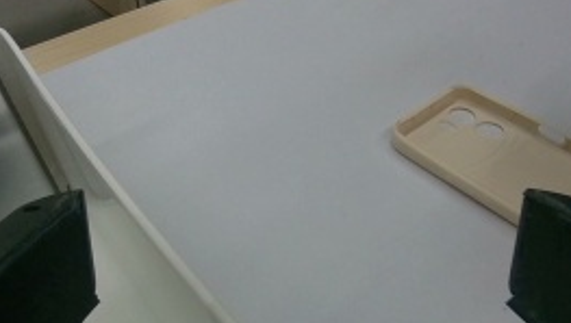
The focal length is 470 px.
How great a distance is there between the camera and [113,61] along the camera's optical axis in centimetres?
39.3

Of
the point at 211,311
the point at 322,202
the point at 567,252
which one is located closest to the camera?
the point at 567,252

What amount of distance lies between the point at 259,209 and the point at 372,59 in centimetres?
18.5

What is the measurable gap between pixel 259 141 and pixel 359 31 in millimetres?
172

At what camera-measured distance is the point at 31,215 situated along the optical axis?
80mm

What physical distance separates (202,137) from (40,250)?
0.816 feet

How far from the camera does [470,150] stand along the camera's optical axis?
1.005 feet

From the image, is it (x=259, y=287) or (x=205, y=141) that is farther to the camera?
(x=205, y=141)

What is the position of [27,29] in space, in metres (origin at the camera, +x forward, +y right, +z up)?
(1.877, -1.051, 0.539)

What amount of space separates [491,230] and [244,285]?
136mm

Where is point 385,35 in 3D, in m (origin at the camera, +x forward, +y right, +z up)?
(0.421, 0.087, 0.110)

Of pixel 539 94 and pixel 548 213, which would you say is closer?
pixel 548 213

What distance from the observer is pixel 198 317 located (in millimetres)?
137

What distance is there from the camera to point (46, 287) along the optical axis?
7.4cm

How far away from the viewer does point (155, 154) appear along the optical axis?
0.30 meters

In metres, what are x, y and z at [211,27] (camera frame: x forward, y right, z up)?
(0.435, -0.068, 0.124)

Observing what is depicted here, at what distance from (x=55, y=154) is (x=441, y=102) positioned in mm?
254

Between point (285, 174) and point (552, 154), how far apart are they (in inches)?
6.67

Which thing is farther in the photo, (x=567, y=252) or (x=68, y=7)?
(x=68, y=7)

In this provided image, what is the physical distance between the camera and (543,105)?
34.5 cm

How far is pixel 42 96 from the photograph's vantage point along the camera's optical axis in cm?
19.8

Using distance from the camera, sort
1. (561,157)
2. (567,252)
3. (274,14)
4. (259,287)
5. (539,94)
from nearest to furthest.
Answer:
(567,252)
(259,287)
(561,157)
(539,94)
(274,14)

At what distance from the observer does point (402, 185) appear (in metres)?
0.28
